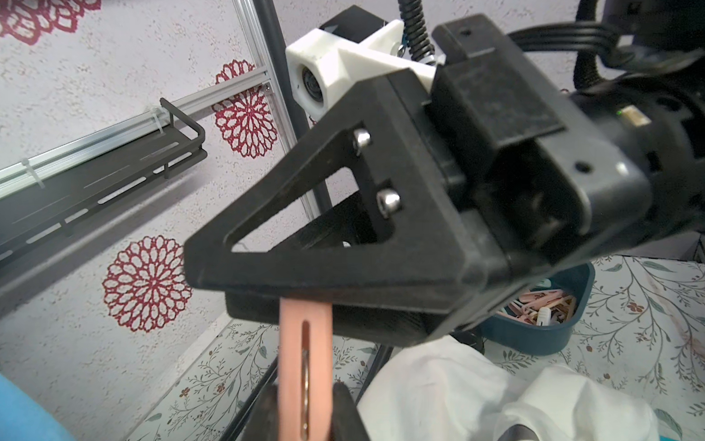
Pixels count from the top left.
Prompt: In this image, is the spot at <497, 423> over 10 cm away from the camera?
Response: Yes.

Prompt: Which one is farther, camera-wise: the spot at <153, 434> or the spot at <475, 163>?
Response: The spot at <153, 434>.

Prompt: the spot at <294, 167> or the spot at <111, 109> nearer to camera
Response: The spot at <294, 167>.

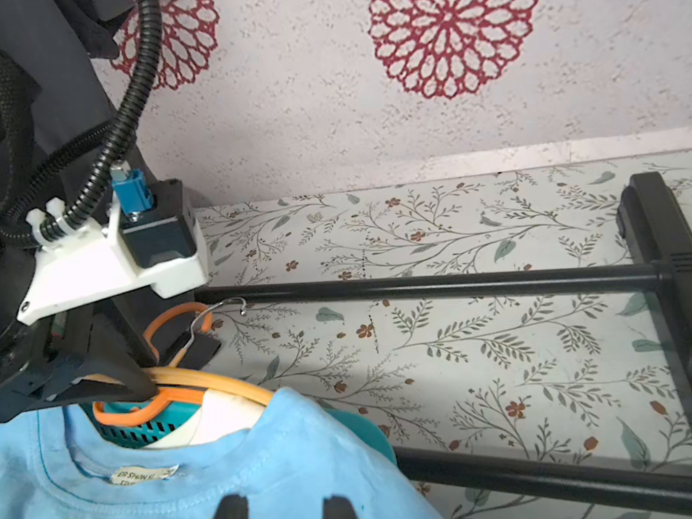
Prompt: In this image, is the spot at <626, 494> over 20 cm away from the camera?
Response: Yes.

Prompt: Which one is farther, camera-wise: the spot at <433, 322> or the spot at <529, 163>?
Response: The spot at <529, 163>.

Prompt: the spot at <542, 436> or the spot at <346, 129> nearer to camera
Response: The spot at <542, 436>.

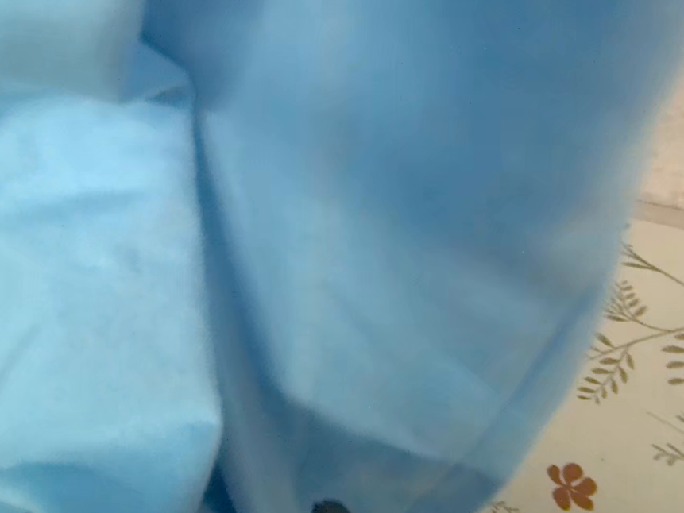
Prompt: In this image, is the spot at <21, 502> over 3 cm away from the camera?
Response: Yes.

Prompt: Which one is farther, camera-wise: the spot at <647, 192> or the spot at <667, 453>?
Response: The spot at <647, 192>.

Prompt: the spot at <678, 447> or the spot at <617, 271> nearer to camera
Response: The spot at <678, 447>.

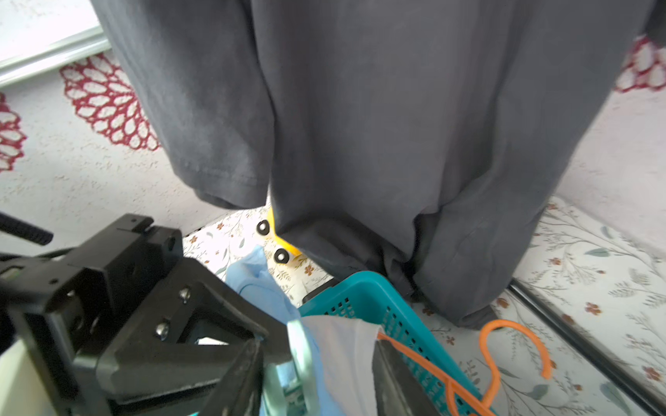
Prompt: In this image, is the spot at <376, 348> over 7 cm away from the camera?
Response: Yes.

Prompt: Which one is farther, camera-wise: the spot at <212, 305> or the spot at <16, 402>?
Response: The spot at <212, 305>.

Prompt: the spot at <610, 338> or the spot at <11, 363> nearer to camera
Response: The spot at <11, 363>.

